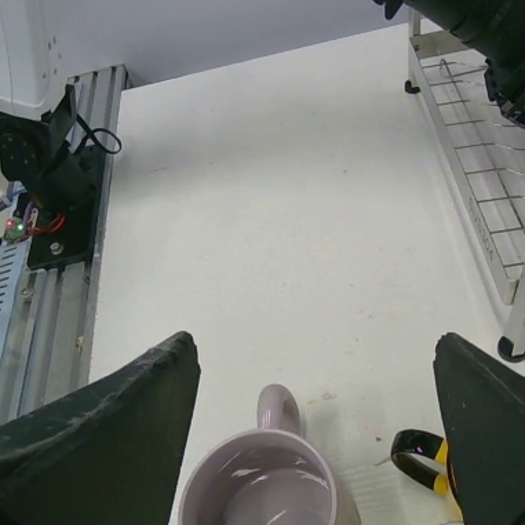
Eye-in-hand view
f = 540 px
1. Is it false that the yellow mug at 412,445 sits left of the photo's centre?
yes
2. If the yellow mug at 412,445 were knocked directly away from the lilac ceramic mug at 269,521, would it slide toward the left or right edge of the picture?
right
